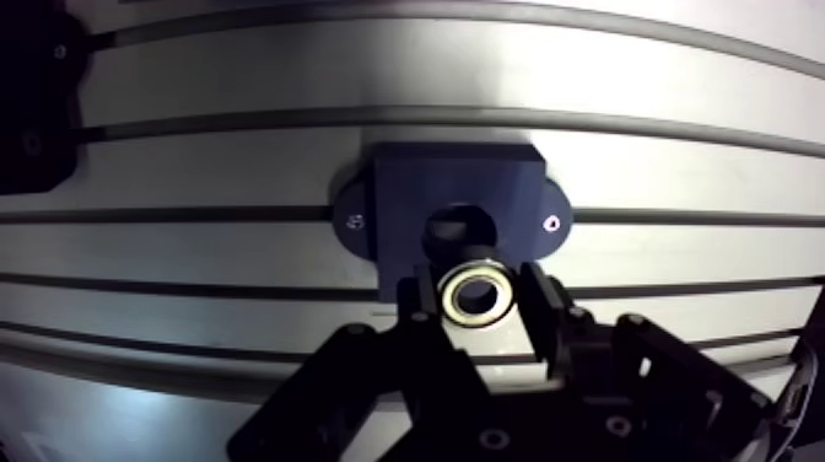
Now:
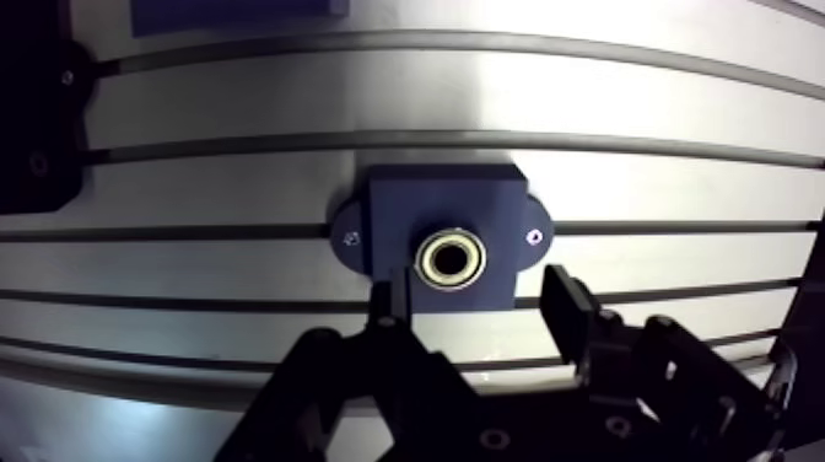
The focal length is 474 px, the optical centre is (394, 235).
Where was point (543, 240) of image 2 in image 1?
[560, 227]
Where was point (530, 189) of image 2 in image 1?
[549, 172]
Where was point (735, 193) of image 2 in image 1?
[764, 184]
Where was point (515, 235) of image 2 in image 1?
[531, 221]
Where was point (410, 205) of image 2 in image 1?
[421, 187]
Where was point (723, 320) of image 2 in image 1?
[745, 317]
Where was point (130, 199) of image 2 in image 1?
[126, 179]
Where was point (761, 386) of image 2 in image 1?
[779, 387]
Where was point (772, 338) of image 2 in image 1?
[794, 338]
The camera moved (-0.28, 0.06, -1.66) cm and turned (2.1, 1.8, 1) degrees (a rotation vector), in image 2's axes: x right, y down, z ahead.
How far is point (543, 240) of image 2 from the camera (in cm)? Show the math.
Same point in image 1: (560, 227)
Lens distortion: too large to triangulate
Depth by eye ≈ 24.6 cm
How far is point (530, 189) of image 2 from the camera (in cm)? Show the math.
Same point in image 1: (549, 172)
Lens distortion: small
With the camera's turn undone = (549, 172) rotated by (-2.1, -1.8, -1) degrees = (531, 188)
Shift in x = 531 - 530 = 1 px, too small to triangulate
Depth by eye ≈ 24.4 cm
